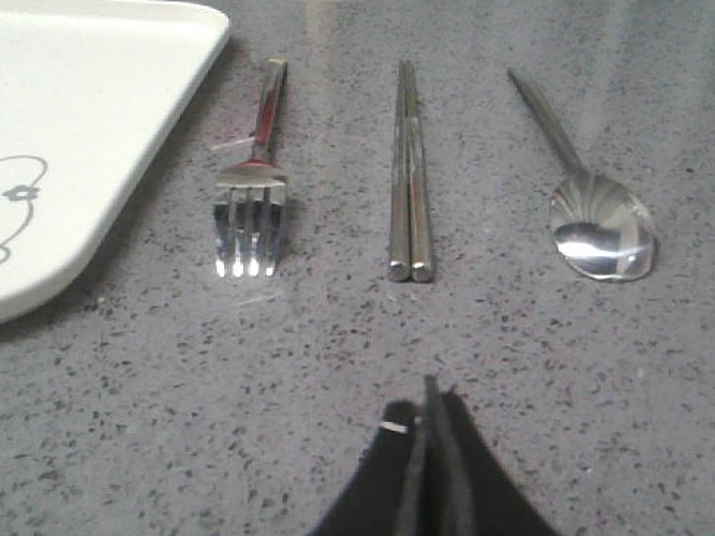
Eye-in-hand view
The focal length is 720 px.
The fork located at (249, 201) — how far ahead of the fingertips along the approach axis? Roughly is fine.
0.14 m
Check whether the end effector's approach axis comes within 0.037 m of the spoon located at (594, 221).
Nope
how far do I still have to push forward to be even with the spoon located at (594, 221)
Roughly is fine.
0.15 m
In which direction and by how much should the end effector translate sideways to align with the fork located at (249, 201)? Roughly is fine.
Left: 0.06 m
